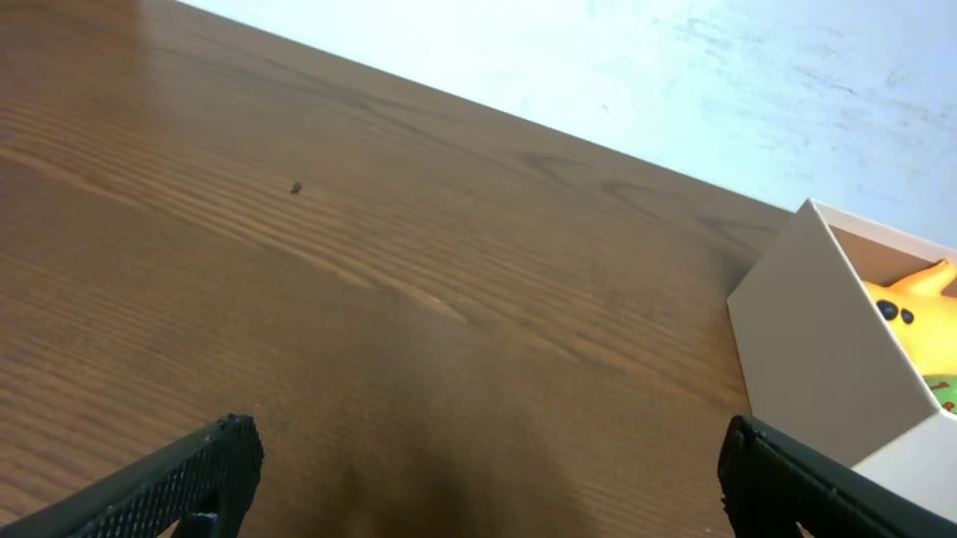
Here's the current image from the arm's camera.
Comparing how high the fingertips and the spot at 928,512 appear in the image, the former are higher.
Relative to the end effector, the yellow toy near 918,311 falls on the right.
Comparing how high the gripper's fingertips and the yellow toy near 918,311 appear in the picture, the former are lower.
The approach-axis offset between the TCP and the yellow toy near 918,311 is 20 centimeters.
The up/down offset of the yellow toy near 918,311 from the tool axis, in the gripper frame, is 9 centimeters down.
